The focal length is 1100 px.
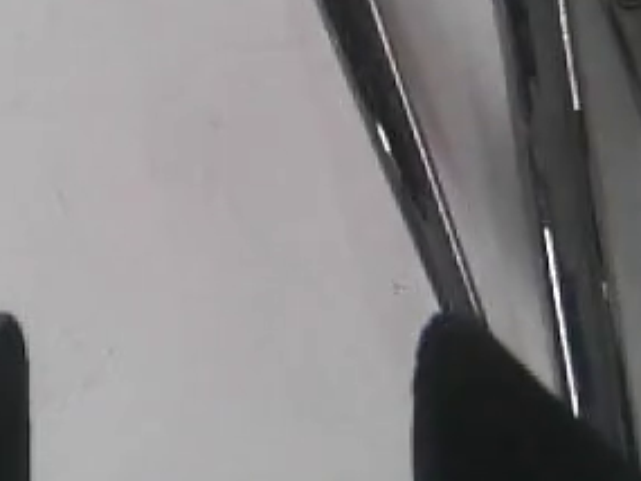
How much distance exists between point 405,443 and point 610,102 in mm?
64

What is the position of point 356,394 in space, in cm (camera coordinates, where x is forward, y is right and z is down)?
(18.5, 0.6, 2.4)

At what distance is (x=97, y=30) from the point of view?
0.507ft

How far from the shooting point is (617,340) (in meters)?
0.189

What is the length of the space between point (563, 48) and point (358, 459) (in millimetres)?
74

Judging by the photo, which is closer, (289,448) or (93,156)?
(93,156)

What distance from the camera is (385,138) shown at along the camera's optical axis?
168mm

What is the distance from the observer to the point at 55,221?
6.47 inches

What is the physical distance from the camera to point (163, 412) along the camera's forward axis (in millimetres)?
180

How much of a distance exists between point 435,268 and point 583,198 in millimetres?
25

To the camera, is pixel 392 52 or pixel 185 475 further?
pixel 185 475

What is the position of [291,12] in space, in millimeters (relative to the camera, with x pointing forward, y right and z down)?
(159, -4, -33)

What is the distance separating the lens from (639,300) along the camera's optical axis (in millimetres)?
188

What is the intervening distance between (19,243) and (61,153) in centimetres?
1.6

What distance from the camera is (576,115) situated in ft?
0.567

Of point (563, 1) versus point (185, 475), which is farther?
point (185, 475)

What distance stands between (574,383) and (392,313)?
3.3cm

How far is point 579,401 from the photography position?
192 mm

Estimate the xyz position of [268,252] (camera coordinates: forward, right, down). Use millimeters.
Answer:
(173, -8, 2)

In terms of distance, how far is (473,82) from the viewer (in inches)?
6.62

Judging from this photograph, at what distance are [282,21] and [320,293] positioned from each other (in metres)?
0.044
